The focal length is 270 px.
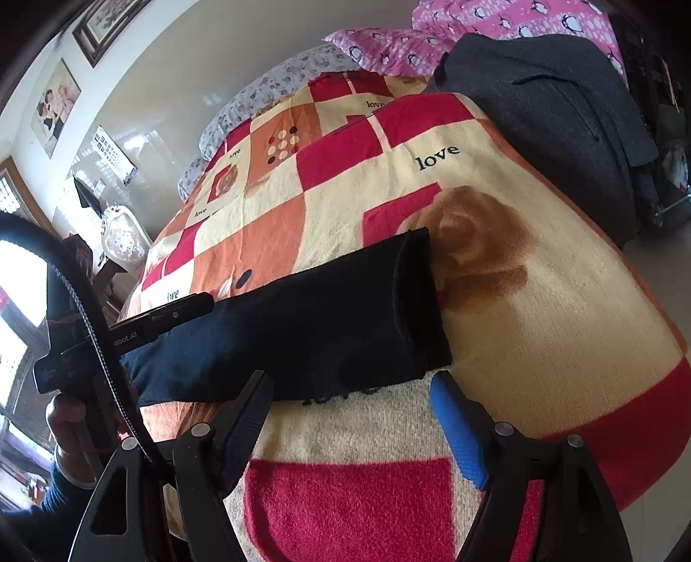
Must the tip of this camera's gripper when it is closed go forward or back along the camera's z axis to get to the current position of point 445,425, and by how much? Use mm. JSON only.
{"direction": "back", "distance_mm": 40}

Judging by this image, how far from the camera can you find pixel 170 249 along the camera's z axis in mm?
705

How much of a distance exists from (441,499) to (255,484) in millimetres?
107

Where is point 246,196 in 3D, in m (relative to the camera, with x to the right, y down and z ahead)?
(-0.170, -0.187, 0.402)

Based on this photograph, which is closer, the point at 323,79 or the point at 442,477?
the point at 442,477

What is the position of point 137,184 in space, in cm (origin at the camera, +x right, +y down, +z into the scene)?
(-140.7, -82.1, 122.5)

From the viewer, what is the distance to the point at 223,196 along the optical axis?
0.727 metres

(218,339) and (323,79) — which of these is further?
(323,79)

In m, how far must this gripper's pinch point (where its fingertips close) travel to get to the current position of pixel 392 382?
0.022

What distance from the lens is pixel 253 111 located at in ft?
2.652

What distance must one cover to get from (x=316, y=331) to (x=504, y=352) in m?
0.108

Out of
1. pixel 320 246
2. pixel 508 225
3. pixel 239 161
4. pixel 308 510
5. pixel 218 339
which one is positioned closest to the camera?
pixel 308 510

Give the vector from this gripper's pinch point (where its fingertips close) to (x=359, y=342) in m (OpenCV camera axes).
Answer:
(0.006, -0.018, 0.012)

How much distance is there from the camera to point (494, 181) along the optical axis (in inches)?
7.77

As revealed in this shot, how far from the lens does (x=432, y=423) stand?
0.362 ft

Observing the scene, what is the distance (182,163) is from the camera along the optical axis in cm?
118.2

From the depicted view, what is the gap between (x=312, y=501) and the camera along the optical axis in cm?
10.7

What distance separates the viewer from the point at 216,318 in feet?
0.787

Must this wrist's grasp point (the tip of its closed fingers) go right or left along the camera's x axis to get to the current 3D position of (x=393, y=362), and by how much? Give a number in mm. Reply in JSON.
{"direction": "right", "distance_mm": 22}

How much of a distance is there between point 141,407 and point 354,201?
0.400 m

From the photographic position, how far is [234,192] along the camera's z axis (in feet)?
2.307

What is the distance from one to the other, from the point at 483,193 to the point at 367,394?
0.623 feet

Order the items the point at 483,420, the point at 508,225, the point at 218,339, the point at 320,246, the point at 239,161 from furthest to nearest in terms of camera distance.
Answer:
1. the point at 239,161
2. the point at 320,246
3. the point at 218,339
4. the point at 508,225
5. the point at 483,420

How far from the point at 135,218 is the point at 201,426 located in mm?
1827

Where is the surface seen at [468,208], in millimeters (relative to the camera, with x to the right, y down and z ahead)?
(100, -81, 192)

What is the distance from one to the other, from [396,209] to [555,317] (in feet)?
0.600

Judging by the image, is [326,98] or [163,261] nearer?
[163,261]
